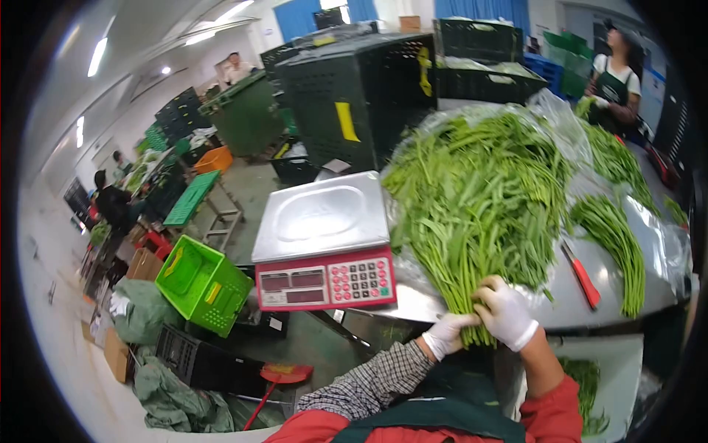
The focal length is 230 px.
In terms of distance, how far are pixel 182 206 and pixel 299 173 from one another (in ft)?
3.46

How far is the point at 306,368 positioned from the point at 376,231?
1.09 meters

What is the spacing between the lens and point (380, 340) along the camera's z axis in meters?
1.09

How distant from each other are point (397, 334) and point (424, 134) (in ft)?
3.29

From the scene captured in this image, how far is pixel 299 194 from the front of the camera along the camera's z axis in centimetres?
53.0

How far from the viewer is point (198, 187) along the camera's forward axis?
57.55 inches

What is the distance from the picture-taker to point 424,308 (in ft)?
1.45

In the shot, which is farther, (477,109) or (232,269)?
(232,269)

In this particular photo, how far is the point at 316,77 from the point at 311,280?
49.2 cm

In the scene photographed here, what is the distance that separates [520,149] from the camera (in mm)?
518

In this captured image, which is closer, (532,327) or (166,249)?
(532,327)

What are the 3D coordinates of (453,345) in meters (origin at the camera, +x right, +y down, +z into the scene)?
(0.157, 0.210, 0.325)

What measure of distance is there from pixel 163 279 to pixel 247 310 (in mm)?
669

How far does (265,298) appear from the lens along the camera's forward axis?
17.42 inches

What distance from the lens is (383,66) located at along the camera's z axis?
935 mm

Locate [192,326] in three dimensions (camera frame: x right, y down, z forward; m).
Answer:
(-1.123, 0.679, 1.060)

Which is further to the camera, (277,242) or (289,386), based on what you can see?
(289,386)

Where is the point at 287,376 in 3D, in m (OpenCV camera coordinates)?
(-0.417, 0.858, 1.002)

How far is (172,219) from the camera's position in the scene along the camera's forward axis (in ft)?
4.39

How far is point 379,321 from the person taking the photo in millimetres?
1245

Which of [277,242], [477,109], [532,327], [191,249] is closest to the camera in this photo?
[532,327]

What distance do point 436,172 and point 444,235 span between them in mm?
267

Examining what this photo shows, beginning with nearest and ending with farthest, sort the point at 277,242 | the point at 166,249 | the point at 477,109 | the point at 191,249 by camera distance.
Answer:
1. the point at 277,242
2. the point at 477,109
3. the point at 191,249
4. the point at 166,249
